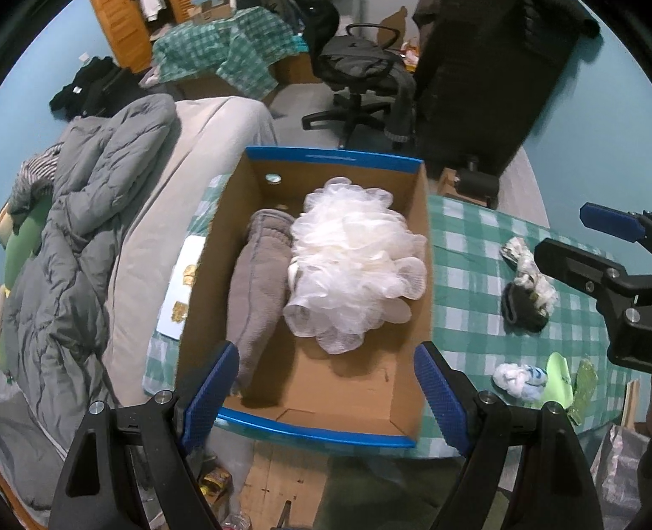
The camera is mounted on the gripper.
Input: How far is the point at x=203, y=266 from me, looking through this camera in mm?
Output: 248 millimeters.
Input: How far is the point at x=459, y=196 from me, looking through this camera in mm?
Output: 1129 millimeters.
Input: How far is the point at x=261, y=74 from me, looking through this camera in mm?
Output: 1150 millimeters.
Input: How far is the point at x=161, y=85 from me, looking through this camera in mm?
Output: 1192 millimeters.
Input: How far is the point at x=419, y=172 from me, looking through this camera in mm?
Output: 289 millimeters.
